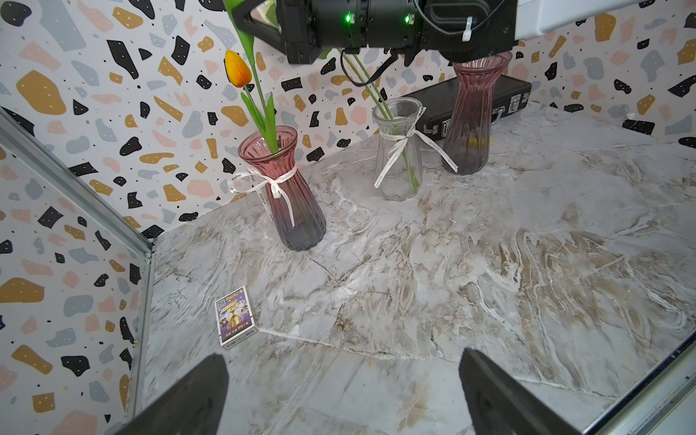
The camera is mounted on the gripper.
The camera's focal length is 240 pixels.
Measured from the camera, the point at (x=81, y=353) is 418 mm away.
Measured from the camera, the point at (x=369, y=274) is 441 mm away.
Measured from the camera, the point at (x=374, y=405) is 316 mm away.
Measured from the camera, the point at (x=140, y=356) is 423 mm away.
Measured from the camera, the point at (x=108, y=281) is 536 mm away.
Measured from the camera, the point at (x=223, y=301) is 443 mm away.
